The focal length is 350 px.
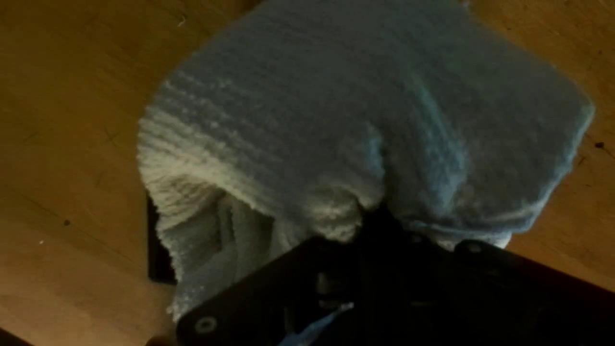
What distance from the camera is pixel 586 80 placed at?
240 mm

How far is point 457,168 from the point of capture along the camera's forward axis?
13.0 cm

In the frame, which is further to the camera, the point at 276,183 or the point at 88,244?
the point at 88,244

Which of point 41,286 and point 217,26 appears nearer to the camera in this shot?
point 217,26

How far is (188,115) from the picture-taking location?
134 mm

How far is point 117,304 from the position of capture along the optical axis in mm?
335

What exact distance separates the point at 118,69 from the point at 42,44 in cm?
5.8

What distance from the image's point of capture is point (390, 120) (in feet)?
0.426

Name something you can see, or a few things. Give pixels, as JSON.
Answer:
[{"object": "towel", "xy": [307, 96]}]

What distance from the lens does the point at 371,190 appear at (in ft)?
0.417

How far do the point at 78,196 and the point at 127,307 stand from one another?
116 millimetres

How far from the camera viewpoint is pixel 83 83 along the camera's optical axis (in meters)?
0.266

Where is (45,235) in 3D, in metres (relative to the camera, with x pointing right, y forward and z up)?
(-0.234, 0.314, -0.054)

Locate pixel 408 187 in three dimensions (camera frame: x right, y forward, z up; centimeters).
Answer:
(3.7, 13.0, -0.4)

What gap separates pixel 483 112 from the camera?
0.432ft

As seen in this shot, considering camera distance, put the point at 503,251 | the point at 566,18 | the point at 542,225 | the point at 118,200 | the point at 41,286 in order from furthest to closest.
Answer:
the point at 41,286
the point at 118,200
the point at 542,225
the point at 566,18
the point at 503,251

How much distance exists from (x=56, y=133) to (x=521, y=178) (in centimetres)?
31.9

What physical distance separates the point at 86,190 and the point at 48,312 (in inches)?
5.74
